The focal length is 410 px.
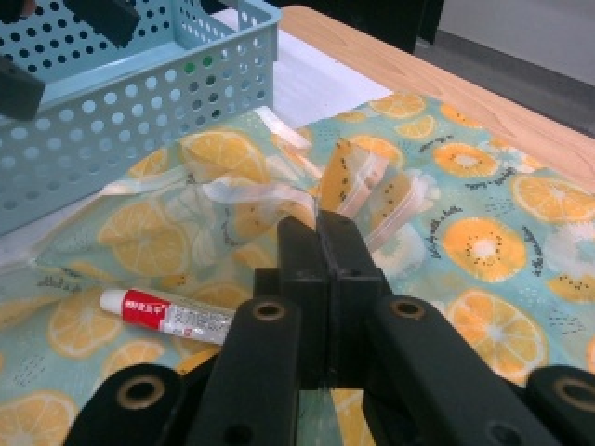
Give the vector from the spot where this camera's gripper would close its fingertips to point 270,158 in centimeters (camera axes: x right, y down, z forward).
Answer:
(-1.5, -3.4, 6.0)

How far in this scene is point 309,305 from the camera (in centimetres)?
8.0

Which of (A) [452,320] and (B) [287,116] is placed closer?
(A) [452,320]

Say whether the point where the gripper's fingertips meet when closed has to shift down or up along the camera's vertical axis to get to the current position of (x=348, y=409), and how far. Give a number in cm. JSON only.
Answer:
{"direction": "down", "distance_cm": 8.2}

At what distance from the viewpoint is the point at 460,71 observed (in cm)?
165.3

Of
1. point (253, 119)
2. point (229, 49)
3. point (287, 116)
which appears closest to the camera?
point (253, 119)

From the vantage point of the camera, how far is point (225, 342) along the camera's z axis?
0.06 meters

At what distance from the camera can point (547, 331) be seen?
0.22 m

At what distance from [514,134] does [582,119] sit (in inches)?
51.91

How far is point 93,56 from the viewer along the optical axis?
1.374 ft

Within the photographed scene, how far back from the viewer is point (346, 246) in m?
0.09

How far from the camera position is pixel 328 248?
0.09 m

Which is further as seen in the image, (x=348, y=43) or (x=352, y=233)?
(x=348, y=43)

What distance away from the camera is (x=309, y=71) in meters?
0.41

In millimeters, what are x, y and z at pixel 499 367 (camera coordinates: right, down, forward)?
(102, 73, 209)

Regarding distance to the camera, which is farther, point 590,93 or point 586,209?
point 590,93

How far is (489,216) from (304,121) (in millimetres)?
171

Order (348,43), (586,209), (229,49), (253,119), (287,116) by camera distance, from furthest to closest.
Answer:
(348,43), (287,116), (229,49), (586,209), (253,119)

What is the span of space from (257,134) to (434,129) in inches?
7.87

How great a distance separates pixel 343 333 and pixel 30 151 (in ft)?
0.83

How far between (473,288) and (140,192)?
0.19m

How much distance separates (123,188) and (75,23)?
0.992 ft

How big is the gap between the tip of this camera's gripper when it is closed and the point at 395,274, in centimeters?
14.7

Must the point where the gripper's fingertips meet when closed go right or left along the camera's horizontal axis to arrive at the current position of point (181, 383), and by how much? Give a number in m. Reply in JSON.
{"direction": "left", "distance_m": 0.020}

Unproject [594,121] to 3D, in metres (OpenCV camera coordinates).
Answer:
(0.991, -0.340, 1.398)

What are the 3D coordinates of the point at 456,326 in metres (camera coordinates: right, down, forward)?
(0.086, 0.056, 0.224)

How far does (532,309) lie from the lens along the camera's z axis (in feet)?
0.75
